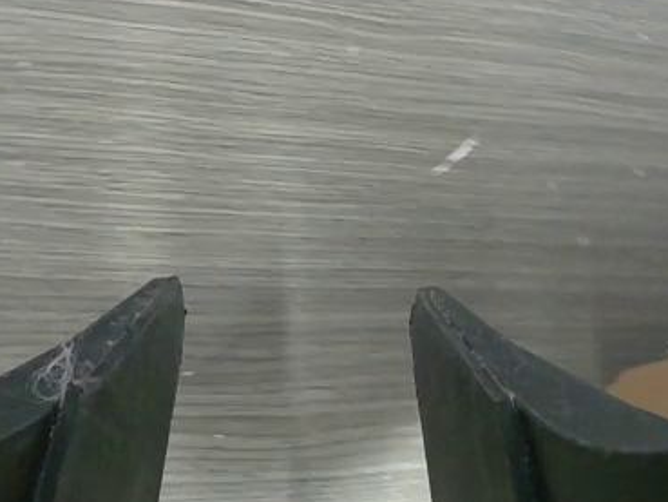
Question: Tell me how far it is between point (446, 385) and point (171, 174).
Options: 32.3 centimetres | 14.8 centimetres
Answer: 14.8 centimetres

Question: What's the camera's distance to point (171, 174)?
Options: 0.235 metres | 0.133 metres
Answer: 0.235 metres

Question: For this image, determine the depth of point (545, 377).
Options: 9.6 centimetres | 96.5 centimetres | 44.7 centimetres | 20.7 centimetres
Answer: 9.6 centimetres

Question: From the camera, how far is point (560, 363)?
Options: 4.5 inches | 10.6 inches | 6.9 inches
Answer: 10.6 inches

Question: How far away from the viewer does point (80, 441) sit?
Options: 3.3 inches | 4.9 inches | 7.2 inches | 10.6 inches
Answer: 3.3 inches

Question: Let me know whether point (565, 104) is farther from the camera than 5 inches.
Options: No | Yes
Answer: Yes

